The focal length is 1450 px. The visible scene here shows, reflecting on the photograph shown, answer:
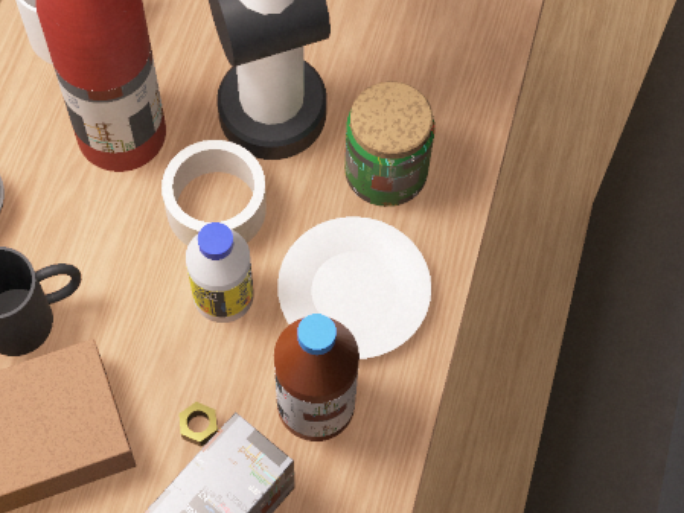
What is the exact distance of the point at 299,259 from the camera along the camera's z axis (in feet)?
4.411

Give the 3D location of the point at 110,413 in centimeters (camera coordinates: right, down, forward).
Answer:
(-19.9, 13.5, 124.1)

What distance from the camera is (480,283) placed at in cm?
213.4

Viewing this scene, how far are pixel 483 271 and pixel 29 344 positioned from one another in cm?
97.6

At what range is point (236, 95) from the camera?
1.387 metres

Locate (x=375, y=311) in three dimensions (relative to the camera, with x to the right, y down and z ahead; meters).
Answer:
(0.031, 0.050, 1.334)

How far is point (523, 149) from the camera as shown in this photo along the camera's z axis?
2.224 metres

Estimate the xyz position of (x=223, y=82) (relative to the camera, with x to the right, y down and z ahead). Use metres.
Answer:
(-0.115, -0.168, 1.393)

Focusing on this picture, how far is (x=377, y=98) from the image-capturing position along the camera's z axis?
130.2 cm

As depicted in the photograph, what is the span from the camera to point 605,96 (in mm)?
2264

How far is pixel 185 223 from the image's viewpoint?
4.323 feet

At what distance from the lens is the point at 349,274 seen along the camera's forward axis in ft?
4.423

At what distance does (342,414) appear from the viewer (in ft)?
4.072
